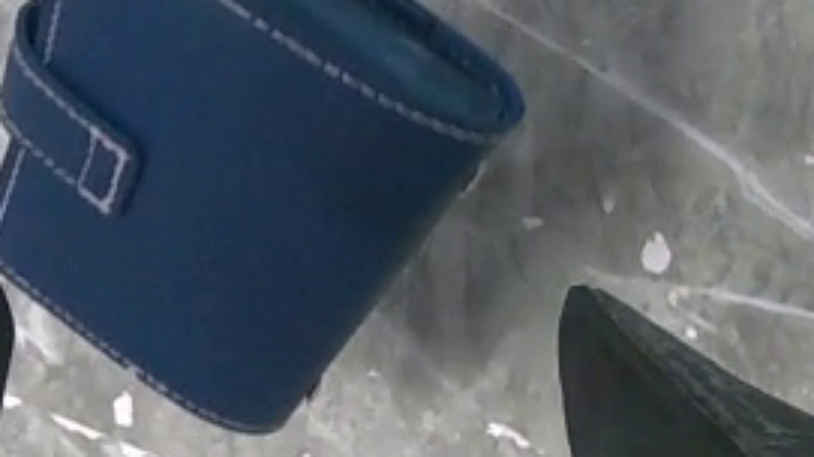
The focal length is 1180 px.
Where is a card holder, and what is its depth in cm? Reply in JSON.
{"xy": [247, 124], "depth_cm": 18.2}
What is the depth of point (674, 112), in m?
0.262
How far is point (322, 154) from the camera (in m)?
0.181
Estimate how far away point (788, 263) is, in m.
0.249
